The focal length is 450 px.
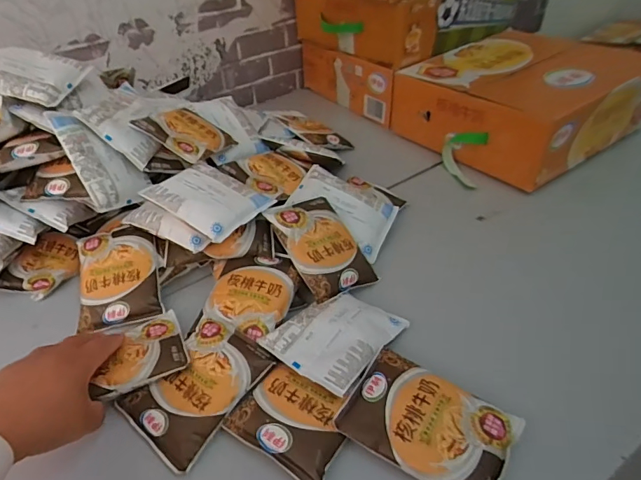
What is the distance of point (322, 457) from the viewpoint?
1.191 feet

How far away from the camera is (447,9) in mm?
770

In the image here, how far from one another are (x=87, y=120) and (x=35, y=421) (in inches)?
13.61

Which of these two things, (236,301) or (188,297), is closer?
(236,301)

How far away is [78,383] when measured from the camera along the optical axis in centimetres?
34.5

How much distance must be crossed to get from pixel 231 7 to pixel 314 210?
0.501 meters

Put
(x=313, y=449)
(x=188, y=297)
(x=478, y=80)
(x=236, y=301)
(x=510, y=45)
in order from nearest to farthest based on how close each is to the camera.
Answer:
(x=313, y=449)
(x=236, y=301)
(x=188, y=297)
(x=478, y=80)
(x=510, y=45)

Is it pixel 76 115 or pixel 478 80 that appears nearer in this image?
pixel 76 115

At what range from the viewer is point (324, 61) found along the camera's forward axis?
904 mm

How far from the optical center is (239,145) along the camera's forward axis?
639 millimetres

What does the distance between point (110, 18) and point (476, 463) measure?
774mm

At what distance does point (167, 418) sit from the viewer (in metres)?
0.388

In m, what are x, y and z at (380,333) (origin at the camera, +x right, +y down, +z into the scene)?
(0.059, 0.093, 0.454)

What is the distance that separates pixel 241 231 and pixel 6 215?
276 millimetres

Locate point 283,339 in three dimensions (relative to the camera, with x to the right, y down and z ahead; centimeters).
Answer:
(-3.7, 9.7, 43.2)

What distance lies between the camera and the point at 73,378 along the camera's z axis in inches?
13.48

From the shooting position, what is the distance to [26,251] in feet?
1.792

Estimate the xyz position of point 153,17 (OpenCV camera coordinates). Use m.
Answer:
(-0.283, -0.375, 0.730)

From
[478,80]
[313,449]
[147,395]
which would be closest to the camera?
[313,449]

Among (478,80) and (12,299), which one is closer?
(12,299)

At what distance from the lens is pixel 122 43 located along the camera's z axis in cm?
72.0

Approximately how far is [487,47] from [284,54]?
0.385 metres

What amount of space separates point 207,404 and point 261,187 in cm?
26.8
